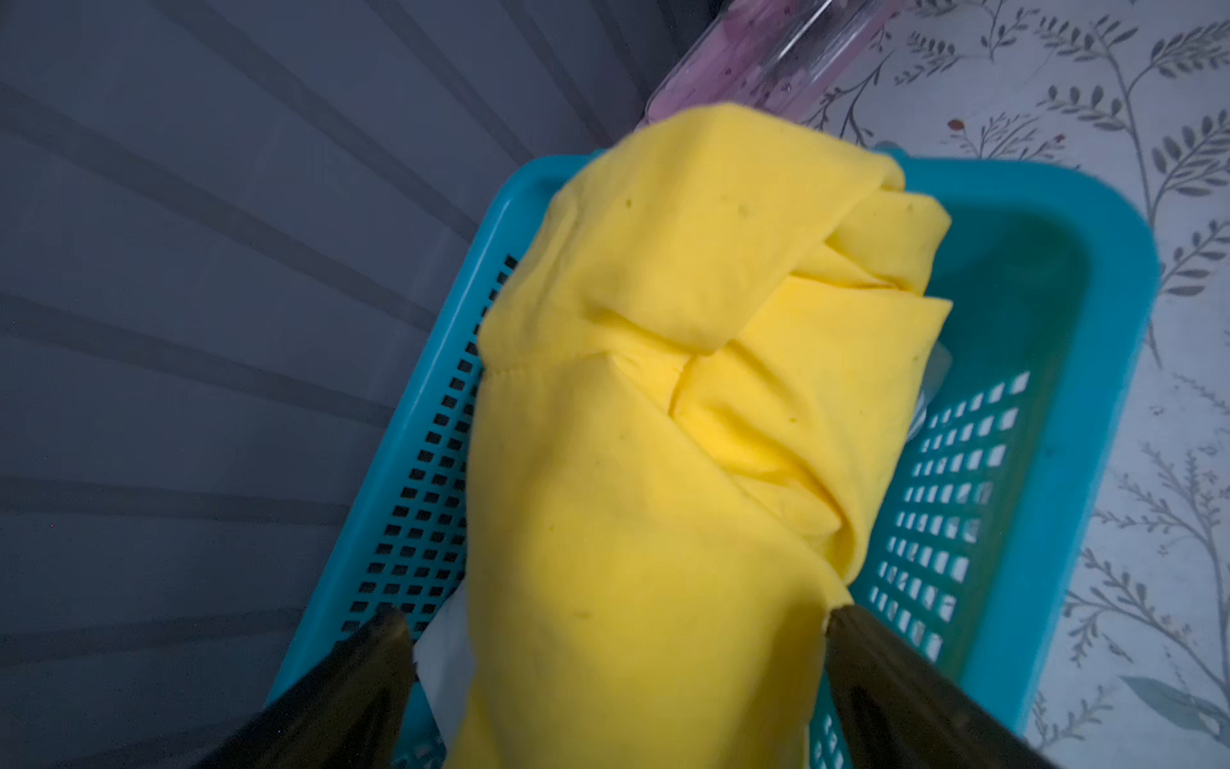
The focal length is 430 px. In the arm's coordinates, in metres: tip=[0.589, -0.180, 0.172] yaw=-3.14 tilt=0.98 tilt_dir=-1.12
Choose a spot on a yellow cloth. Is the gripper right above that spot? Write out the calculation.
Yellow cloth: pixel (711, 329)
Spot straight below the gripper: (615, 626)
Gap right in the picture ≈ 0.028 m
Gap up in the picture ≈ 0.061 m
Picture right, in the arm's axes = (cos(yaw), sin(yaw)) = (cos(-3.14), sin(-3.14)) = (-1.000, -0.002)
Picture up, in the arm's axes = (-sin(yaw), cos(yaw)) = (0.002, -1.000)
Move = gap right * picture right + gap up * picture up = 0.028 * (-1.000, -0.002) + 0.061 * (0.002, -1.000) = (-0.028, -0.061) m
Target = tip + move = (0.589, -0.180) + (-0.028, -0.061) = (0.561, -0.241) m
Length of the move = sqrt((-0.028)^2 + (-0.061)^2) = 0.067 m
Lined up (within 0.02 m)? 0.067 >= 0.02, so no
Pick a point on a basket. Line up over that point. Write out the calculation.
Basket: pixel (1044, 273)
Spot straight below the gripper: (615, 626)
Gap right in the picture ≈ 0.105 m
Gap up in the picture ≈ 0.085 m
Picture right, in the arm's axes = (cos(yaw), sin(yaw)) = (cos(-3.14), sin(-3.14)) = (-1.000, -0.002)
Picture up, in the arm's axes = (-sin(yaw), cos(yaw)) = (0.002, -1.000)
Move = gap right * picture right + gap up * picture up = 0.105 * (-1.000, -0.002) + 0.085 * (0.002, -1.000) = (-0.105, -0.085) m
Target = tip + move = (0.589, -0.180) + (-0.105, -0.085) = (0.484, -0.265) m
Length of the move = sqrt((-0.105)^2 + (-0.085)^2) = 0.135 m
Lined up before the move (within 0.02 m)? 0.135 >= 0.02, so no
